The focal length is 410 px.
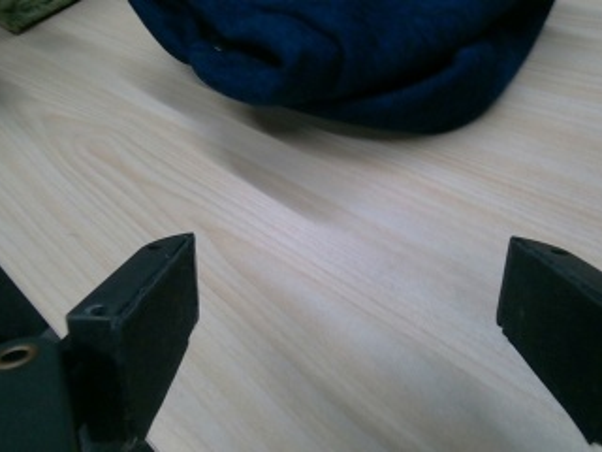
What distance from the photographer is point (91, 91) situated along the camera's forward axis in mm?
261

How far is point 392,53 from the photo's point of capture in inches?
6.26

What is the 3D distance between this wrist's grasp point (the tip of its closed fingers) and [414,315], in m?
0.04

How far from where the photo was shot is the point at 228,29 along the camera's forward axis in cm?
19.8

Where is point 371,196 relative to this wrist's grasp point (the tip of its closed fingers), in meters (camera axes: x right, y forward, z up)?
(0.018, 0.053, 0.018)

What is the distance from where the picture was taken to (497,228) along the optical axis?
0.14m

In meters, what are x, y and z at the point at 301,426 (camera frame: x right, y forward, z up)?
(0.000, 0.119, -0.059)

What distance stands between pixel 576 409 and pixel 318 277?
0.09 metres

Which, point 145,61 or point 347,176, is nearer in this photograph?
point 347,176

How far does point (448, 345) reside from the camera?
124 millimetres

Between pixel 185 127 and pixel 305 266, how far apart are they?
11.4 cm

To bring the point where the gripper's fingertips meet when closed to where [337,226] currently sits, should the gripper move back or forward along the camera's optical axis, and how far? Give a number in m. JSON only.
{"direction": "forward", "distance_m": 0.048}

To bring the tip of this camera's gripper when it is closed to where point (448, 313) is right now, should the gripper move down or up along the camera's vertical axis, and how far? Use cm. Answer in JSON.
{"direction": "down", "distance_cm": 2.2}

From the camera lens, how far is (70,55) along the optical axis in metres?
0.30

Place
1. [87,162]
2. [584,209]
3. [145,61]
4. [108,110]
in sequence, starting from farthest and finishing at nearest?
1. [145,61]
2. [108,110]
3. [87,162]
4. [584,209]

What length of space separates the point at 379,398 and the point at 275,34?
0.14m

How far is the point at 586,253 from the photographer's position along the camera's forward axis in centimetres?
13.3

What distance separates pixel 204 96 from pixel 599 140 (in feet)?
0.63

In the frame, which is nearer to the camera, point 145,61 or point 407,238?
point 407,238

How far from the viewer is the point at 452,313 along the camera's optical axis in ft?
0.43

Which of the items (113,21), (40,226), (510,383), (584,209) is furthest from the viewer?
(113,21)

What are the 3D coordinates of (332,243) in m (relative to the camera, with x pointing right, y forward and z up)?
(0.012, 0.156, -0.007)

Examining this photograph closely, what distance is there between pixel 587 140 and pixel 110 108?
24.6 centimetres

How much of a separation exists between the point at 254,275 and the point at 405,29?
4.49 inches

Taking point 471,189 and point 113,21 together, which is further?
point 113,21

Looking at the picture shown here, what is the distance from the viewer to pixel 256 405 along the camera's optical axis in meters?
0.12

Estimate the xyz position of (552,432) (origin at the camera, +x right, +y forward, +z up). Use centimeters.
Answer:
(6.6, 10.6, -5.4)
